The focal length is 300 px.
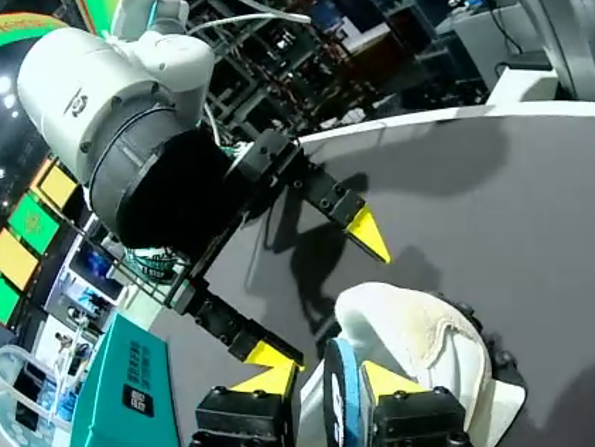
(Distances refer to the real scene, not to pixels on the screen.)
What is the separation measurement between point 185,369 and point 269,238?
284mm

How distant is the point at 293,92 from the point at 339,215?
8.614 ft

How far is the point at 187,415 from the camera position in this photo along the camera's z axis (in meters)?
0.368

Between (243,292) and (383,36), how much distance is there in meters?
3.629

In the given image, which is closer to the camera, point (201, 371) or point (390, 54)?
point (201, 371)

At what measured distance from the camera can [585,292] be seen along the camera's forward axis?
0.393 feet

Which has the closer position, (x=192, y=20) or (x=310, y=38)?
(x=192, y=20)

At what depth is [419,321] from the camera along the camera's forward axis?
0.096 meters

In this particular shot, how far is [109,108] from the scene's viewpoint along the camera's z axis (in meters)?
0.152

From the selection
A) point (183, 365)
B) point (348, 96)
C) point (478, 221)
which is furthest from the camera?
point (348, 96)

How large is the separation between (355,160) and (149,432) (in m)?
0.537

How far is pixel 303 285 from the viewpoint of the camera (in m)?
0.362

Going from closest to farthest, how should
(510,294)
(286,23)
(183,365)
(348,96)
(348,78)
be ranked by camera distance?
(510,294)
(183,365)
(286,23)
(348,78)
(348,96)

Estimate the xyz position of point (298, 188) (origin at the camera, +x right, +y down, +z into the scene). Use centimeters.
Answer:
(0.1, -2.2, 18.6)

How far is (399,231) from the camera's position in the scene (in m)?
0.298

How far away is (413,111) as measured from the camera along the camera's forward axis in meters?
2.161

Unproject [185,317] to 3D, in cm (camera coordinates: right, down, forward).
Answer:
(-25.6, 20.1, 61.6)

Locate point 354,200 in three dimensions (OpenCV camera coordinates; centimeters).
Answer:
(3.4, -1.4, 18.0)

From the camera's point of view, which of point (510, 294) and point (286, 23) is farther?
point (286, 23)

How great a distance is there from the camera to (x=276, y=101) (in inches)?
92.27

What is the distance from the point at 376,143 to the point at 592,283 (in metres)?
0.400

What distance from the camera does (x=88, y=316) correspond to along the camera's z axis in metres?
4.065

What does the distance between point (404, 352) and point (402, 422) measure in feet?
0.107
